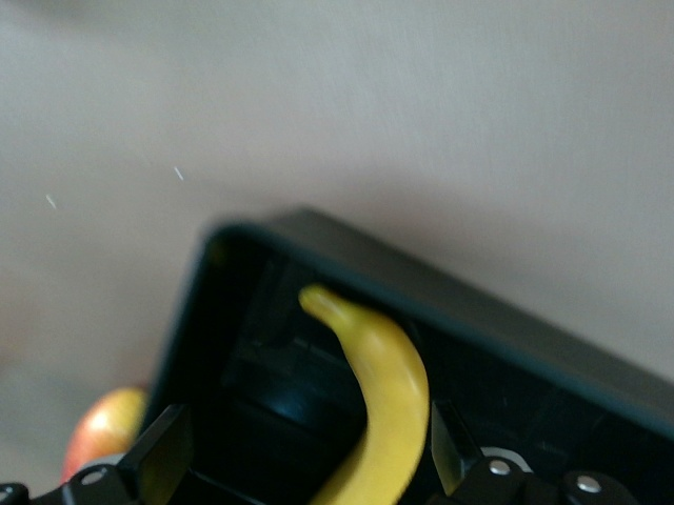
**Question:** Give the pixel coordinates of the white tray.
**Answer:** I don't see any white tray in this image.

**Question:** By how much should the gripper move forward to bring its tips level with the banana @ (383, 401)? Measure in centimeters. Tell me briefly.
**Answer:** Roughly 6.3 centimeters ahead of the tips.

